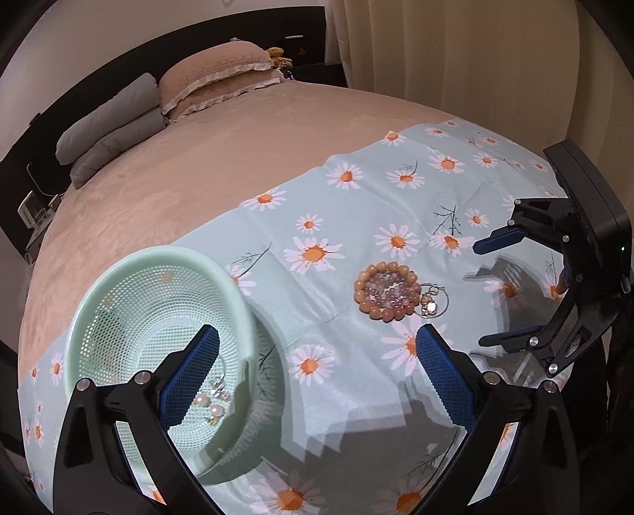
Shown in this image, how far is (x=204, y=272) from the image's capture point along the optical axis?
0.187m

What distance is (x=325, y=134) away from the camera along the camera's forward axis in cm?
50.2

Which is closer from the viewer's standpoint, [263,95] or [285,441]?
[285,441]

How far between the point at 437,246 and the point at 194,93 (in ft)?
4.387

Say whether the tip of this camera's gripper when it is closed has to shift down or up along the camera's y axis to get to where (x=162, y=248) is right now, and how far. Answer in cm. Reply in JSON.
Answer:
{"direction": "up", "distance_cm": 4.4}

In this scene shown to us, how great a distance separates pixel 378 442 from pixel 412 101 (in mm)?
1536

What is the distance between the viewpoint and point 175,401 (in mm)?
66

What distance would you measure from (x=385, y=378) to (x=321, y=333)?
0.074 m

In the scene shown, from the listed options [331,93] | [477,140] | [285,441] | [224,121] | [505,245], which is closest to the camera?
[285,441]

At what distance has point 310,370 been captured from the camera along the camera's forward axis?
19.9cm

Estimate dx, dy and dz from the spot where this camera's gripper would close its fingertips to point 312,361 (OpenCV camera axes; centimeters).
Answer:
(-0.4, 5.7, 7.4)

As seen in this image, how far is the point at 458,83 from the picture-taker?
817 mm

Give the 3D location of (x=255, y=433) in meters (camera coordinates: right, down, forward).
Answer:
(-0.051, 0.148, 0.163)

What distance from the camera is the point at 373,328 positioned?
0.221m

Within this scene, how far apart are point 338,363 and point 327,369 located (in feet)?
0.037

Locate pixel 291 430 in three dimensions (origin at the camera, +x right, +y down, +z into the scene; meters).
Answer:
(-0.020, 0.142, 0.165)

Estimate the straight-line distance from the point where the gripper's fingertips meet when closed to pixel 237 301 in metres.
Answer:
0.066

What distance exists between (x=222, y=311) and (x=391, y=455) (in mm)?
201

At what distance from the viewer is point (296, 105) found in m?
0.703

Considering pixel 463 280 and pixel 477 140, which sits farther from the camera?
pixel 477 140

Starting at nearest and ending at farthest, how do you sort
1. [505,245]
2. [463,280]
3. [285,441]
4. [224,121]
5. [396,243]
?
[285,441]
[505,245]
[463,280]
[396,243]
[224,121]

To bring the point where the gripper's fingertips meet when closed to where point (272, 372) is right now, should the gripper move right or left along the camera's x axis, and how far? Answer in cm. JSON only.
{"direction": "left", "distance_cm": 3.9}

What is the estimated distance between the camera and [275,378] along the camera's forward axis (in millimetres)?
197

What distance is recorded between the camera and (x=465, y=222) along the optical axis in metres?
0.293

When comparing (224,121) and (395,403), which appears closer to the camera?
(395,403)

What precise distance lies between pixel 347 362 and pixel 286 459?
0.339ft

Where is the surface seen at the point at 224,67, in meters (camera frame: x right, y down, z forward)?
(-0.479, -0.994, 0.910)
